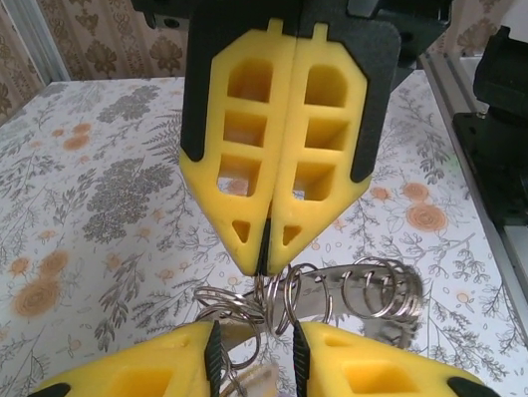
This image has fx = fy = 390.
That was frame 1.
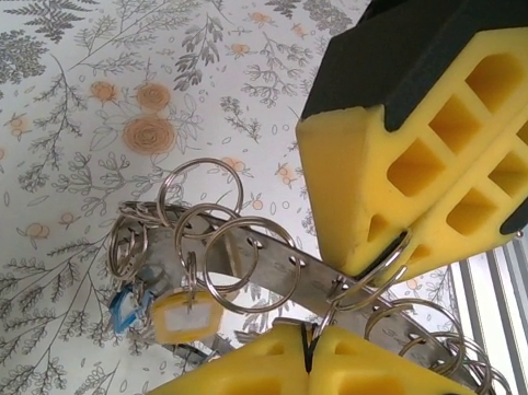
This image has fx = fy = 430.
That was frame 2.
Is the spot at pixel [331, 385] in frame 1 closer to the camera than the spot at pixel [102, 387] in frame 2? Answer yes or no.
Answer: yes
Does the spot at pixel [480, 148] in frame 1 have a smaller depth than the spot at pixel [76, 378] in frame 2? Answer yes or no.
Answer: no
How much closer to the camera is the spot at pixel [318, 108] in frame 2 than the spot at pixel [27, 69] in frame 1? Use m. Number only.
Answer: 0.650
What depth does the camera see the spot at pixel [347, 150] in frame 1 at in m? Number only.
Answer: 0.101
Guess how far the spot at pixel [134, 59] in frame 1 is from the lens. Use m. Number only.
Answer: 0.771
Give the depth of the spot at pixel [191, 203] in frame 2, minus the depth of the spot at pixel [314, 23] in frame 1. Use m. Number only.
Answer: 0.230
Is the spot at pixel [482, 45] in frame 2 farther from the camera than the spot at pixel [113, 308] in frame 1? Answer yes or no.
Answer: no
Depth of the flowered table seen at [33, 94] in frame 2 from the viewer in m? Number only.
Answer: 0.342
